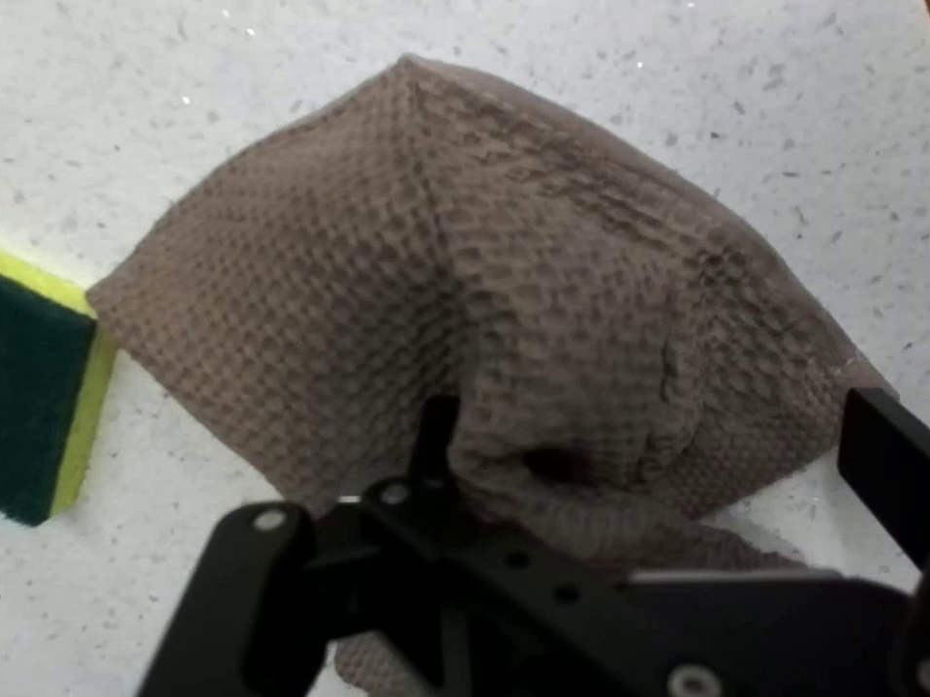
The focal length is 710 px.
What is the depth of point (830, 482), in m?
0.18
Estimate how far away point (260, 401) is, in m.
0.16
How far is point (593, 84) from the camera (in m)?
0.16
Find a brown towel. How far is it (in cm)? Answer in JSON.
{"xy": [437, 245], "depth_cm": 13.7}
